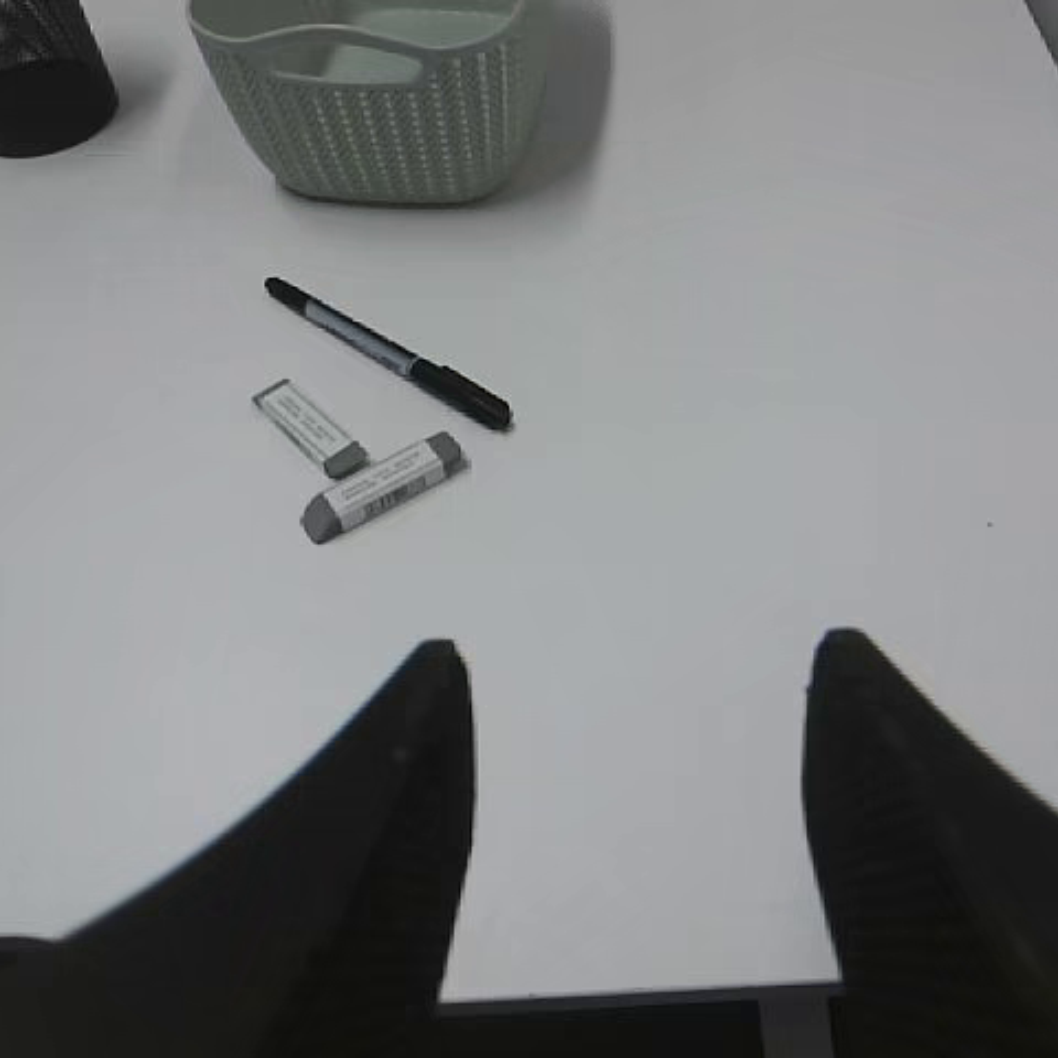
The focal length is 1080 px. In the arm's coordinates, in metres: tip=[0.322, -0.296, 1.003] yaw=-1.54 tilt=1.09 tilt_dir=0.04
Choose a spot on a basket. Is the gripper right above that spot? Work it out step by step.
Basket: at (366, 100)
Going straight down, the gripper lands: below the image
Error right in the image ≈ -0.116 m
Error up in the image ≈ 0.369 m
Image right, in the arm's axes = (cos(yaw), sin(yaw)) = (cos(-1.54), sin(-1.54)) = (0.031, -1.000)
Image up, in the arm's axes = (-sin(yaw), cos(yaw)) = (1.000, 0.031)
Move = error right * image right + error up * image up = -0.116 * (0.031, -1.000) + 0.369 * (1.000, 0.031) = (0.365, 0.127) m
Target = tip + move = (0.322, -0.296) + (0.365, 0.127) = (0.687, -0.169) m
Length of the move = sqrt(0.365^2 + 0.127^2) = 0.386 m
Lined up (within 0.02 m)? 0.386 >= 0.02, so no
